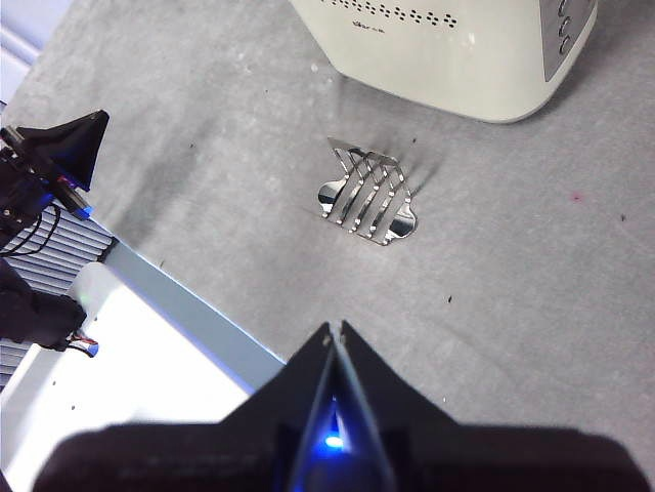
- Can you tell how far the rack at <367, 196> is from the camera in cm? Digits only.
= 47.0
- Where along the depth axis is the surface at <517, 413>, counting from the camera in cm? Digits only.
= 35.7
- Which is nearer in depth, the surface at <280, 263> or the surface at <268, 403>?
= surface at <268, 403>
